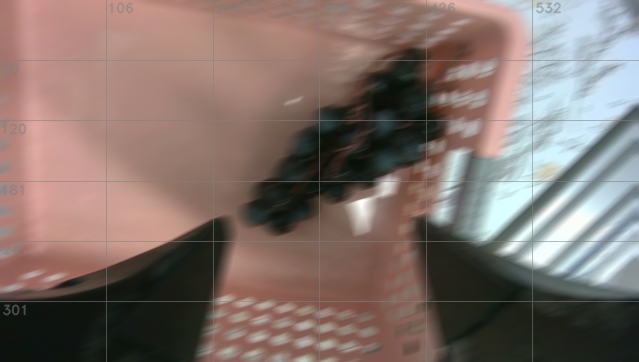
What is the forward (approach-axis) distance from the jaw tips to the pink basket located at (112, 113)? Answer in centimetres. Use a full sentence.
The pink basket located at (112, 113) lies ahead of the gripper tips, along the gripper axis, by 9.7cm.

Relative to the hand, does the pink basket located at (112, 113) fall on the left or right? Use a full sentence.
In this image, the pink basket located at (112, 113) sits on the gripper's left.

